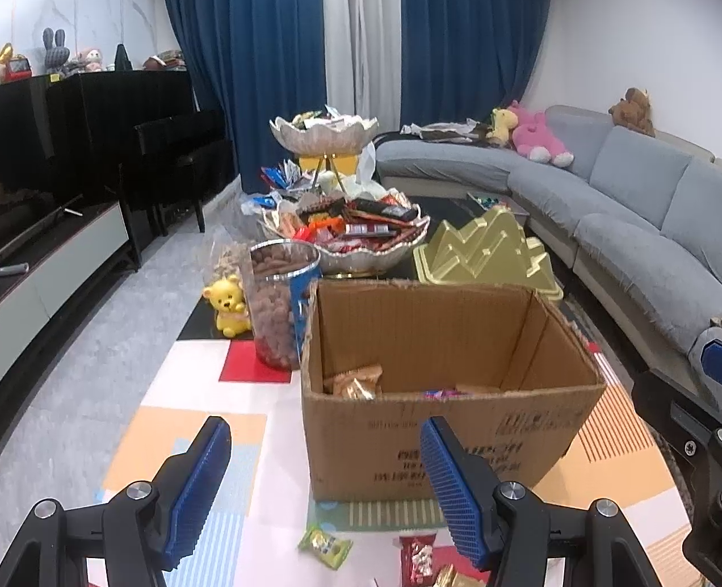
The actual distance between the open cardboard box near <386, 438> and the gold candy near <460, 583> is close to 15.1 cm.
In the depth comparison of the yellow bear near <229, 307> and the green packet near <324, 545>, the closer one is the green packet.
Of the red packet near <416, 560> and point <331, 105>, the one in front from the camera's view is the red packet near <416, 560>.
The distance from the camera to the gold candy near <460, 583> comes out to 20.2 cm.
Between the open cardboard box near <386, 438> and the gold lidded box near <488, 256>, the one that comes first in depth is the open cardboard box.
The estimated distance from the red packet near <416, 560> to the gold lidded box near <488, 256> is 34.3 cm.
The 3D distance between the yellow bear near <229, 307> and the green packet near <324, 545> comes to 33.6 cm.
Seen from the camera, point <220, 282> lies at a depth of 46.9 cm.
